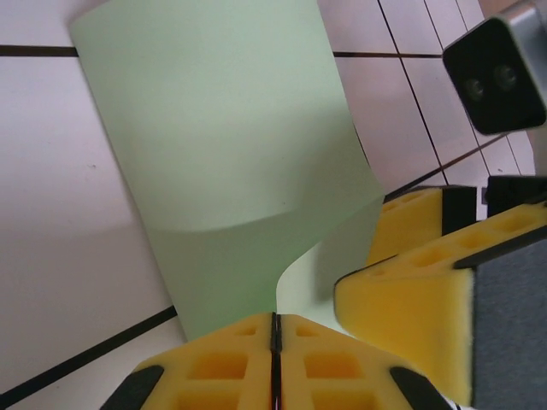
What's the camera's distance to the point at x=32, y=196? 10.3cm, roughly.
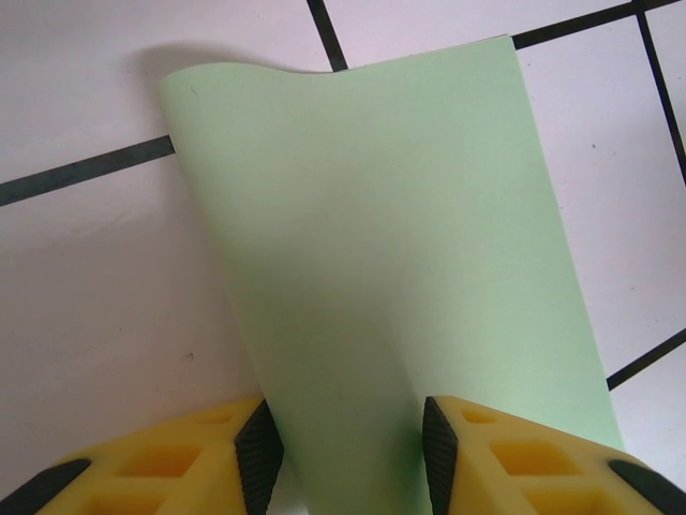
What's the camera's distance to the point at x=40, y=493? 5.5cm, roughly.
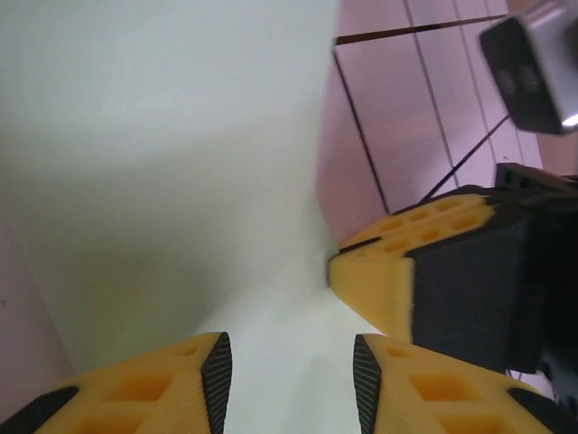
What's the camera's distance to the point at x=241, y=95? 12.8cm, roughly.
